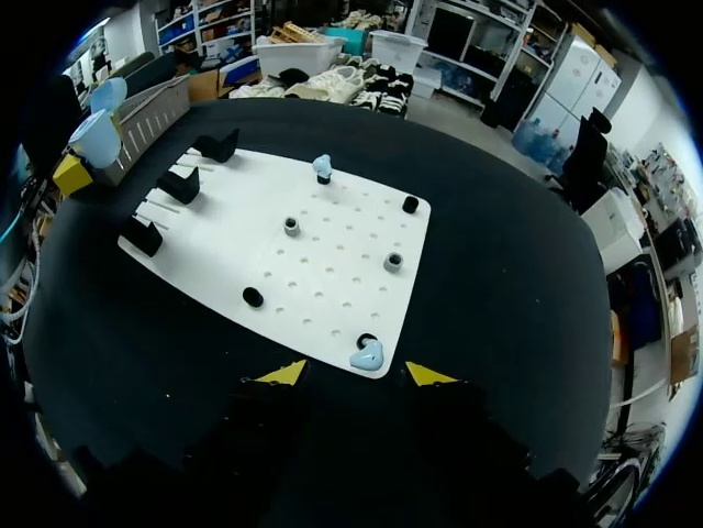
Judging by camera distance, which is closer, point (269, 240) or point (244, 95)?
point (269, 240)

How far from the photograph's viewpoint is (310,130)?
0.246 meters

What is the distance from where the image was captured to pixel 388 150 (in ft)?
0.795

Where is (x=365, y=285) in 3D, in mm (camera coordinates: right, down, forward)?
(6, 6, 163)

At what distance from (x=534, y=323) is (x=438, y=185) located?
17.7 cm

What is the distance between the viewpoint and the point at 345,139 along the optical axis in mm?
243

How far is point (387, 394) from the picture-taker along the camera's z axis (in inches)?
5.56

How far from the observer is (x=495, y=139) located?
184.5 cm

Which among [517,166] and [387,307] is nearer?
[387,307]

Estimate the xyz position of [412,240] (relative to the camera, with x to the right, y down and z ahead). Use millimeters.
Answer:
(46, -29, 183)

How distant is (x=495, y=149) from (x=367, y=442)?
2525 millimetres

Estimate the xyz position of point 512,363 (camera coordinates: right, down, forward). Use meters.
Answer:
(0.135, 0.075, 0.157)

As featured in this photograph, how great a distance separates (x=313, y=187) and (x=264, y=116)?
191mm

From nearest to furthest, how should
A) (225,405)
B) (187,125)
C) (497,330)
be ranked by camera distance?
(225,405)
(497,330)
(187,125)

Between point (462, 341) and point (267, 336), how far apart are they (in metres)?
0.143

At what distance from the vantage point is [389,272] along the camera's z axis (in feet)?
0.557

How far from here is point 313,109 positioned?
0.273m

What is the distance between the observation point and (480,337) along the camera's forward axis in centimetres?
16.4

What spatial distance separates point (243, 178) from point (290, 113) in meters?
0.155

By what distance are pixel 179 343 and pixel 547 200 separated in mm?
496

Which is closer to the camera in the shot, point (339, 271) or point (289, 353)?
point (289, 353)

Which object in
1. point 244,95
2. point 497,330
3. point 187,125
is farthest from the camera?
point 244,95

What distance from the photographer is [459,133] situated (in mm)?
1732
